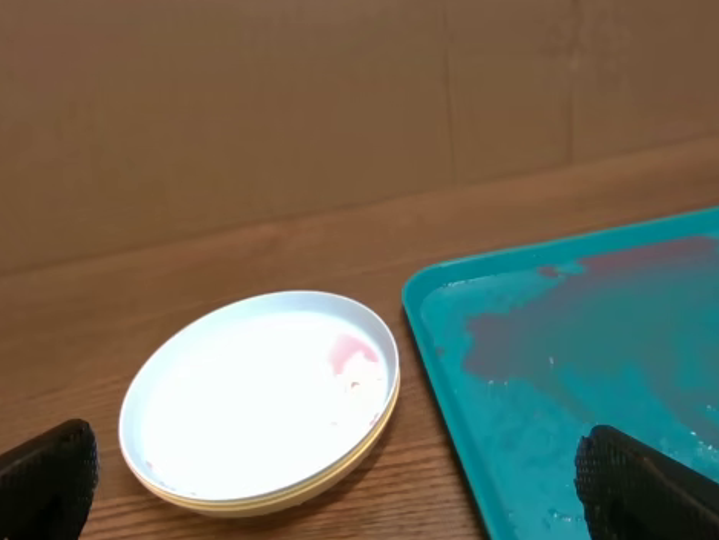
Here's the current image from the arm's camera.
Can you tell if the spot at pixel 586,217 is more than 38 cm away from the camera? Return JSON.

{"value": true}

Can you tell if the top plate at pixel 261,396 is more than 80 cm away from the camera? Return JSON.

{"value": false}

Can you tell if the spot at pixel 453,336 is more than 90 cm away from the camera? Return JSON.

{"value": false}

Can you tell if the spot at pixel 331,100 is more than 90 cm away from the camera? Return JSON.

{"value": false}

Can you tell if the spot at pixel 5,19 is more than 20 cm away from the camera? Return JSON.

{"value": true}

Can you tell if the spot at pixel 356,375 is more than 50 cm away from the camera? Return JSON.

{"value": false}

